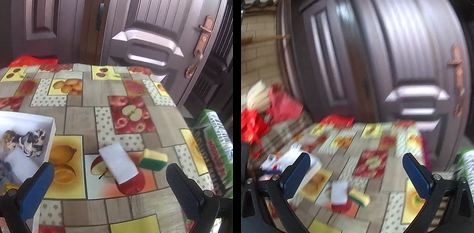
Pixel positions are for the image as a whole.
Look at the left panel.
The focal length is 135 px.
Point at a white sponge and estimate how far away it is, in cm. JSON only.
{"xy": [118, 162], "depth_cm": 27.6}
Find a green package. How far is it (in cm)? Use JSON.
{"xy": [223, 155], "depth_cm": 40.3}
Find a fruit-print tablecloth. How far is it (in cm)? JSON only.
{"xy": [81, 114], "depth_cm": 37.9}
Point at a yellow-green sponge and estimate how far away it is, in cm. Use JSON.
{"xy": [153, 160], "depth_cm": 27.3}
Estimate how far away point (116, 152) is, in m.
0.289
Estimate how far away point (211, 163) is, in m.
0.452
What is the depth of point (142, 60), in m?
0.791
